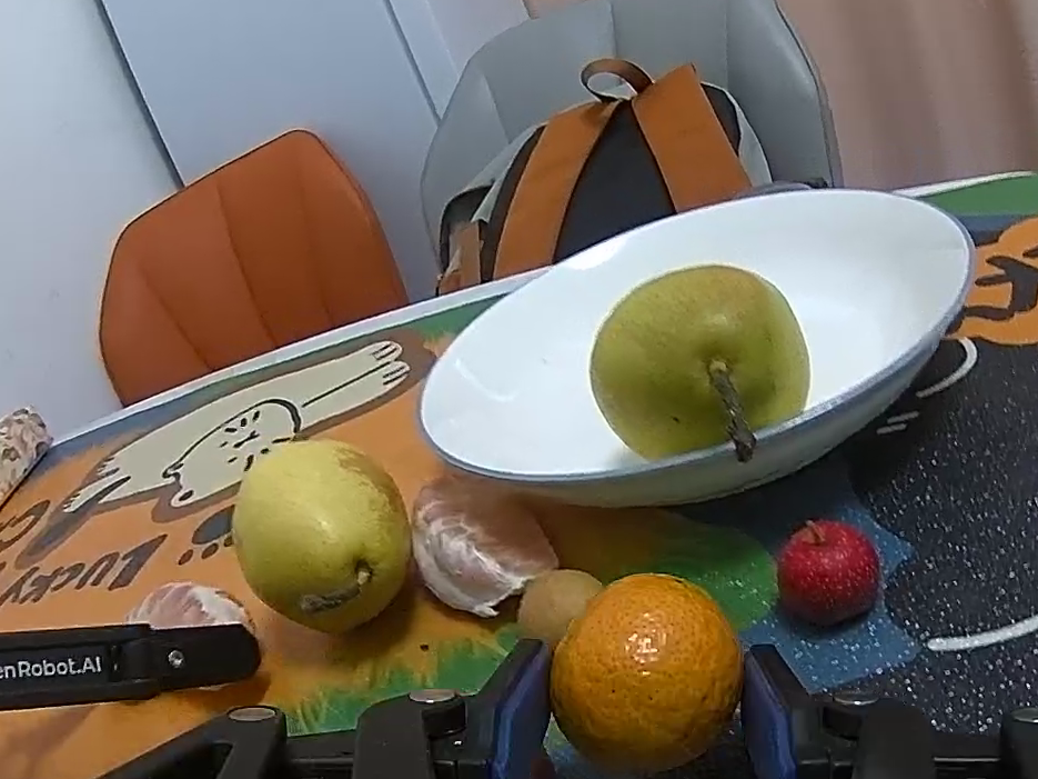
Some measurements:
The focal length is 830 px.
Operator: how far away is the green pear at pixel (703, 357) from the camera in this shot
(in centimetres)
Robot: 20.1 centimetres.
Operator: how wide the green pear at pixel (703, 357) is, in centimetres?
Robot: 5.9 centimetres.
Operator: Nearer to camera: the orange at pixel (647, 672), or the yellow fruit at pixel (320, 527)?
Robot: The orange.
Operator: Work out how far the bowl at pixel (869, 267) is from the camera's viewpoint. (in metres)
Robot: 0.310 metres.
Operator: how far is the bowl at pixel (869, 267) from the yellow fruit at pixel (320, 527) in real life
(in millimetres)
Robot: 222 millimetres.
